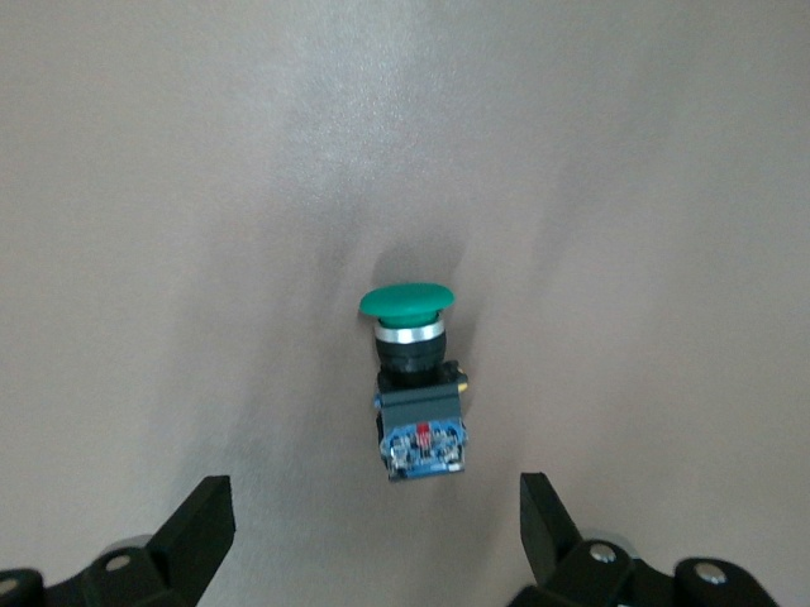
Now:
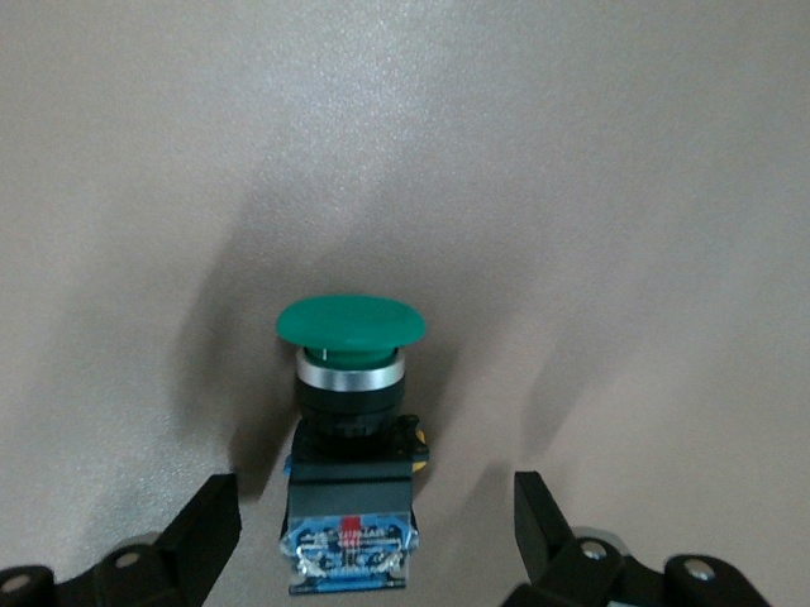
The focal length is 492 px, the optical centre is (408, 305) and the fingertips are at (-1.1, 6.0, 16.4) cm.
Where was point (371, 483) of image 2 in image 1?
[432, 401]
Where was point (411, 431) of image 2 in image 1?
[454, 369]
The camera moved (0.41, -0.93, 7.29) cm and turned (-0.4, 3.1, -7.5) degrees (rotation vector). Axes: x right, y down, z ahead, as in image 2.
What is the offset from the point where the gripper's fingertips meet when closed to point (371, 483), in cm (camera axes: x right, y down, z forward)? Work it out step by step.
In image 1: (432, 401)
Lens distortion: small
With the camera's turn undone = (432, 401) rotated by (0.4, -3.1, 7.5) degrees = (393, 398)
Disparity in y = 398 - 483 = -85 px
Pixels from centre = 398 - 305 = 93 px
Depth = (focal length · move down - pixels from centre · move ahead) / disparity = (492 · (-0.93) - 93 · 7.29) / (-85) = (-457.56 - 677.97) / (-85) = -1135.53 / (-85) = 13.4 cm
Right of the camera = (x - centre x) · depth / focal length = (371 - 408) · 13.4 / 492 = -1.0 cm
Down from the camera = (y - centre y) · depth / focal length = (483 - 305) · 13.4 / 492 = 4.8 cm
From the fingertips = (right, down, depth) - fingertips = (-1.0, 4.8, 13.4) - (-1.1, 6.0, 16.4) = (0.1, -1.2, -3.0) cm
Is that point where the fingertips would close? maybe
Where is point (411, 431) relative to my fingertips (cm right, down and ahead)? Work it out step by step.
In image 1: (454, 369)
Lens distortion: small
With the camera's turn undone = (454, 369) rotated by (0.4, -3.1, 7.5) degrees = (419, 369)
Disparity in y = 369 - 431 = -62 px
Pixels from centre = 369 - 305 = 64 px
Depth = (focal length · move down - pixels from centre · move ahead) / disparity = (492 · (-0.93) - 64 · 7.29) / (-62) = (-457.56 - 466.56) / (-62) = -924.12 / (-62) = 14.9 cm
Right of the camera = (x - centre x) · depth / focal length = (411 - 408) · 14.9 / 492 = 0.1 cm
Down from the camera = (y - centre y) · depth / focal length = (431 - 305) · 14.9 / 492 = 3.8 cm
From the fingertips = (right, down, depth) - fingertips = (0.1, 3.8, 14.9) - (-1.1, 6.0, 16.4) = (1.2, -2.2, -1.5) cm
Is that point where the fingertips would close? no
